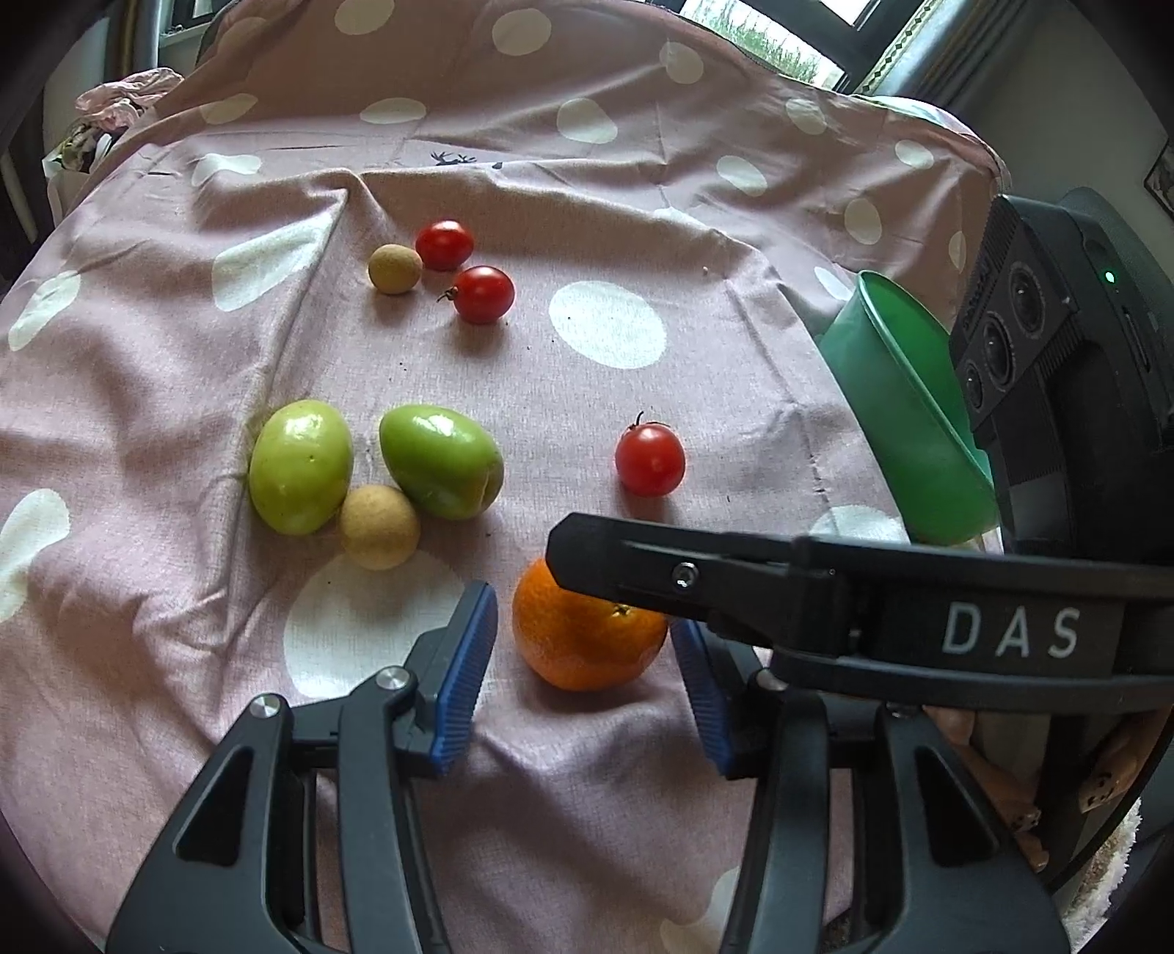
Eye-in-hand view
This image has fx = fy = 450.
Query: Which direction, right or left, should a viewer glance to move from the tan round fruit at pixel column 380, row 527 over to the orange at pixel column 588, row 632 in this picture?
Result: right
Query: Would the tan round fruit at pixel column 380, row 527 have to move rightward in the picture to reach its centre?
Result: yes
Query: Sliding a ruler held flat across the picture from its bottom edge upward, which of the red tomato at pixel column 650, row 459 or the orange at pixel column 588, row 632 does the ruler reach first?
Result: the orange
